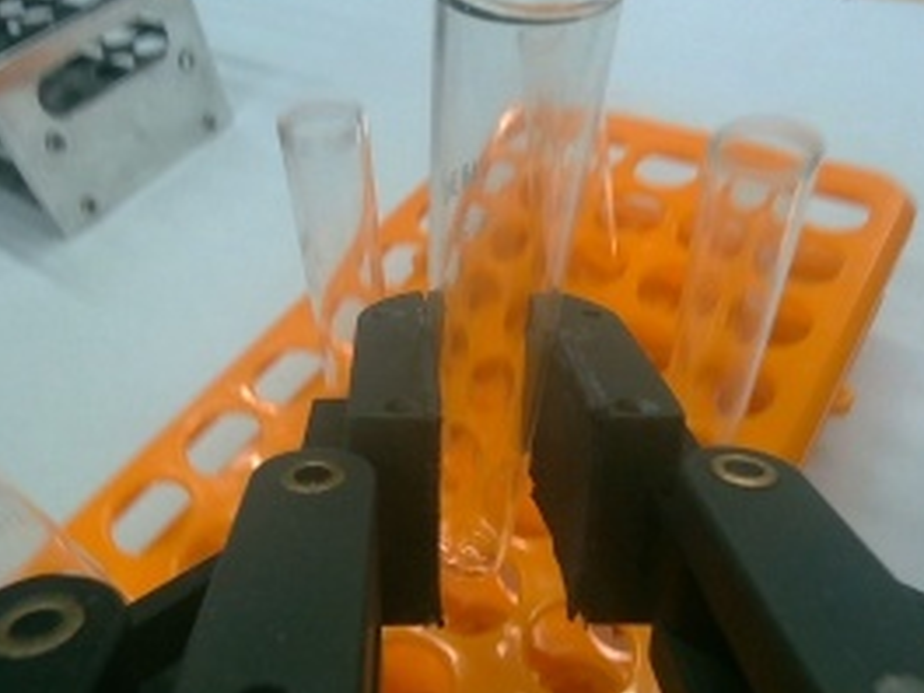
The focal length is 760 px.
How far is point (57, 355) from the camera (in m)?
0.27
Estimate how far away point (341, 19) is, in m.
0.43
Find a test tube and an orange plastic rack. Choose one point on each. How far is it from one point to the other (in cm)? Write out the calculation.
Test tube: pixel (750, 285), depth ≈ 11.7 cm
Orange plastic rack: pixel (516, 691), depth ≈ 12.7 cm
Offset across the image ≈ 7.5 cm
Depth offset = 12.7 - 11.7 = 1.0 cm
Total distance = sqrt(offset across the image^2 + depth offset^2) = sqrt(7.5^2 + 1.0^2) = 7.6 cm
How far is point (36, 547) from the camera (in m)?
0.12
